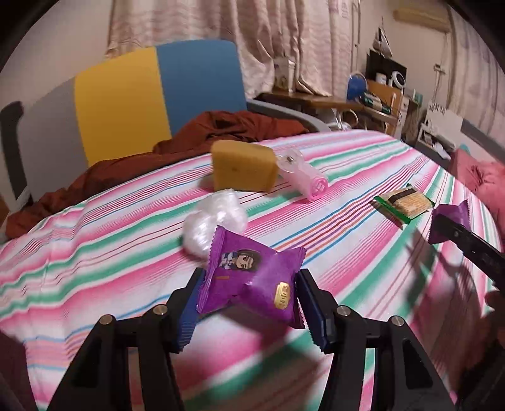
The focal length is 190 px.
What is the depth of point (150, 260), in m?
0.16
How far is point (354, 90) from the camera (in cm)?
128.7
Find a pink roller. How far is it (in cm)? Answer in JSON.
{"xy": [305, 177], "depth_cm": 20.7}
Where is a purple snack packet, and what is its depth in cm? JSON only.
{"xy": [251, 278], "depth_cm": 9.5}
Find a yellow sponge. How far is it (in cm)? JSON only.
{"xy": [243, 166], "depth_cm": 21.5}
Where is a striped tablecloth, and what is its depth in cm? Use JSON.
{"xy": [347, 177], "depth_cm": 27.2}
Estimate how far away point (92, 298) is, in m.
0.12
